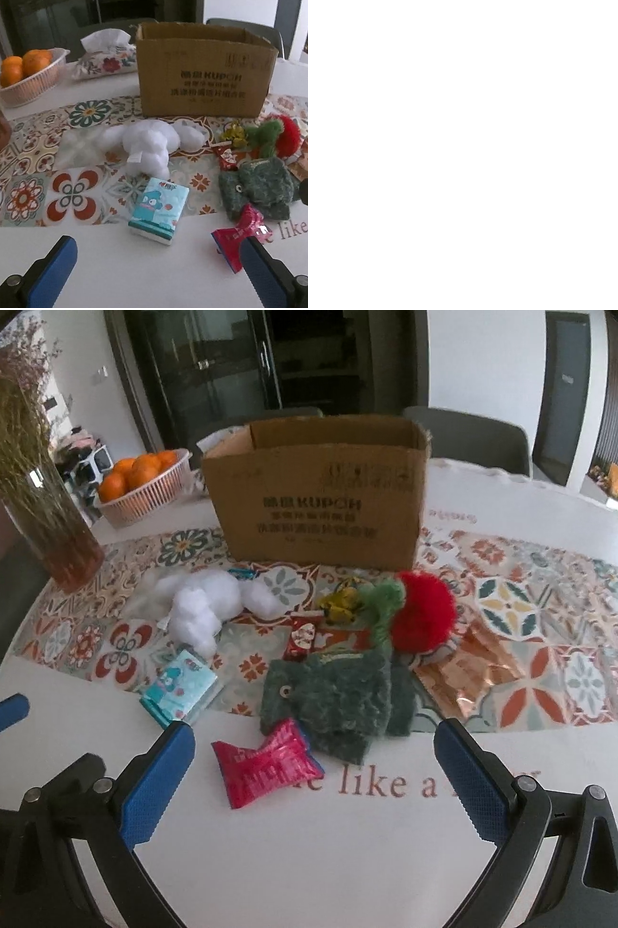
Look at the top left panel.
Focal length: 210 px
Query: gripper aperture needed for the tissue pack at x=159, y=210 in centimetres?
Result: Approximately 5.4 centimetres.
